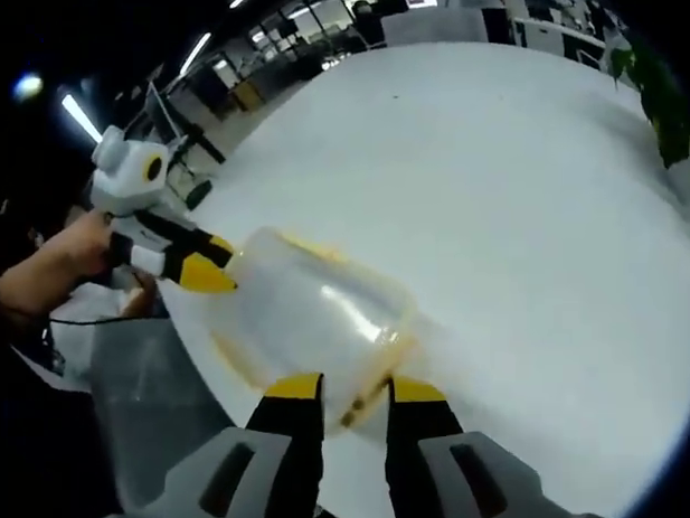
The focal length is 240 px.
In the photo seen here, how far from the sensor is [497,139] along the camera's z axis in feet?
0.809

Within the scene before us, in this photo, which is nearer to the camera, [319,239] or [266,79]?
[319,239]

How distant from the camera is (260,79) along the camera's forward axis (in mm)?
3517

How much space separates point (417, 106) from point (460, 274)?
0.334m

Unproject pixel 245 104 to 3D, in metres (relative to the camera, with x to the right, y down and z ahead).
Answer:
(-2.019, -3.116, 3.738)

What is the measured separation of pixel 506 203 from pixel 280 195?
0.328 m

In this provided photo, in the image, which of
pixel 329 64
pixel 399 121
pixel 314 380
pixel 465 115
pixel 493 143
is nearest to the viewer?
pixel 314 380

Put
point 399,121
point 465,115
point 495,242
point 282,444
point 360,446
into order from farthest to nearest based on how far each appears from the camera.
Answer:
1. point 399,121
2. point 465,115
3. point 495,242
4. point 360,446
5. point 282,444

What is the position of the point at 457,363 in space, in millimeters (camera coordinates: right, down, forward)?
(89, 82, 159)

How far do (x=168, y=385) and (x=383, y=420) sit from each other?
1.007 ft

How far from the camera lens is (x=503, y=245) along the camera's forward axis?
0.186 metres

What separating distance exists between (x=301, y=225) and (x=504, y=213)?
9.76 inches

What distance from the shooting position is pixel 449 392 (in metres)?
0.151

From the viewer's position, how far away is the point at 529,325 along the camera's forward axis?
14.5 centimetres

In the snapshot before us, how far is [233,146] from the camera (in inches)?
124.60

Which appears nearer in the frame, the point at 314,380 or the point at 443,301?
the point at 314,380

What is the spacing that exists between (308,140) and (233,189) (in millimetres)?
201

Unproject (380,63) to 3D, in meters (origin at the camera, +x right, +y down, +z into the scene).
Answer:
(0.113, -0.659, 0.589)

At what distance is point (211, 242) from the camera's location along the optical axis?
0.224 metres

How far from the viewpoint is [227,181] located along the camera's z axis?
0.526 metres

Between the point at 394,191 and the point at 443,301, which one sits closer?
the point at 443,301

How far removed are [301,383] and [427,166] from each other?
27.7 cm

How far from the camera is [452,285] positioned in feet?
0.630
